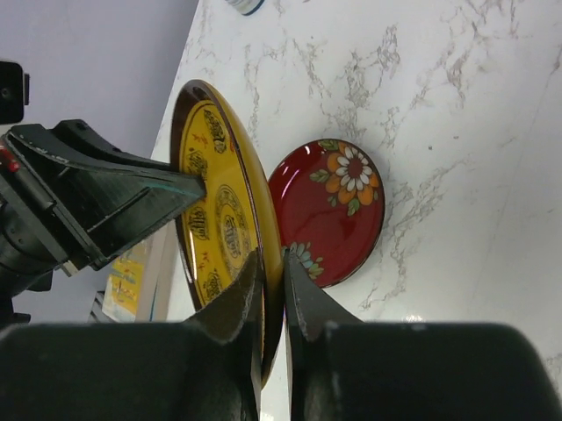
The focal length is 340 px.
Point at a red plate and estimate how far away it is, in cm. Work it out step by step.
Position in the image: (327, 188)
Endpoints: (315, 141), (346, 277)
Size in pixels = √((346 - 315)² + (277 - 141)²) = 139 px
Physical size ≈ 15.0 cm
Depth = focal length × physical size / size in pixels = 340 × 15.0 / 139 = 36.7 cm
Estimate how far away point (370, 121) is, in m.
0.36
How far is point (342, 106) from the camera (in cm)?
38.5
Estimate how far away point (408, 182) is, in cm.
32.0
